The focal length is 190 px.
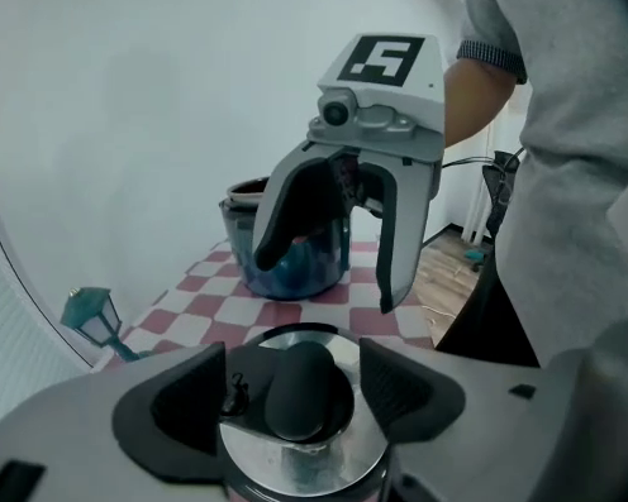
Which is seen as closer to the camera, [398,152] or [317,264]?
[398,152]

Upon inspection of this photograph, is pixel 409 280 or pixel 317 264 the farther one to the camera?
pixel 317 264

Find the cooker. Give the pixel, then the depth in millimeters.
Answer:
[309,263], 322 millimeters

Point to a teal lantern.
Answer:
(89, 309)

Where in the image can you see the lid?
(304,454)

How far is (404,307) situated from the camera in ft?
1.082

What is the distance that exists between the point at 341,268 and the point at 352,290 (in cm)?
5.2

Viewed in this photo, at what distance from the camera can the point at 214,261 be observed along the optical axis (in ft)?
1.685

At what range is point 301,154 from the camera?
12.9 centimetres

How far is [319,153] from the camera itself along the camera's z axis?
125 millimetres

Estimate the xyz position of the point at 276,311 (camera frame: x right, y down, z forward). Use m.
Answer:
(-0.068, 0.114, 0.339)

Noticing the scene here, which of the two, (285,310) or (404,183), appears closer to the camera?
(404,183)

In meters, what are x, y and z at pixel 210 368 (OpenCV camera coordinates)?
(-0.039, 0.046, 0.060)

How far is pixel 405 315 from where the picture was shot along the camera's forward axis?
12.35 inches

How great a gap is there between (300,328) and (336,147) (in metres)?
0.225

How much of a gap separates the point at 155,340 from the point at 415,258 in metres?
0.418

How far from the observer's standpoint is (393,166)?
0.351ft

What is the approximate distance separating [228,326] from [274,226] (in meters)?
0.275

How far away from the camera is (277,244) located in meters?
0.122

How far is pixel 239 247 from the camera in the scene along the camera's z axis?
31.8 cm
